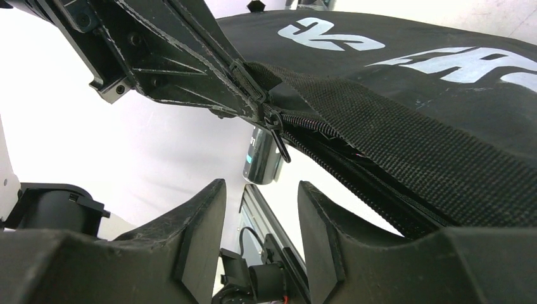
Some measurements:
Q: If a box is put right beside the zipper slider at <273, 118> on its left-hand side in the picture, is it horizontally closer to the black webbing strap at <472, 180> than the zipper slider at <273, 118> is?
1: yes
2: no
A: 2
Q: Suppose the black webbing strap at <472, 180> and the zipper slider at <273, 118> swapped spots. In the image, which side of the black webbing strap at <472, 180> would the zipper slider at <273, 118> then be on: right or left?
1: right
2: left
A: 1
